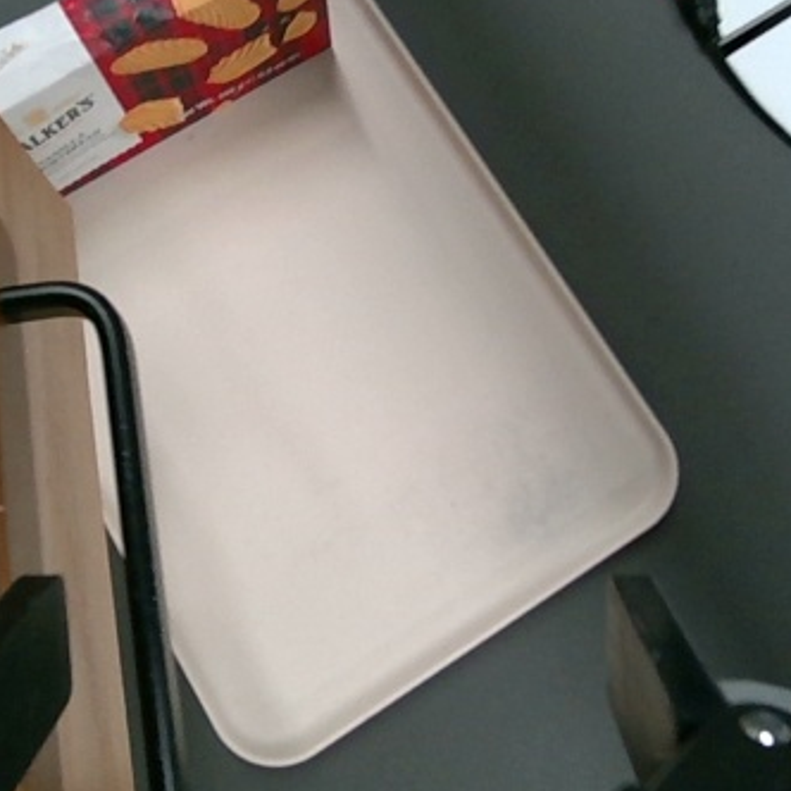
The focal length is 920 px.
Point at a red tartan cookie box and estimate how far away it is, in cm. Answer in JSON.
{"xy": [184, 15], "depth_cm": 43.1}
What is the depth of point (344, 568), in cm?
47.0
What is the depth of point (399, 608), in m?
0.466
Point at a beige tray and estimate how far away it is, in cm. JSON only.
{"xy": [396, 418], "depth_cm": 48.9}
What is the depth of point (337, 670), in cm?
45.7
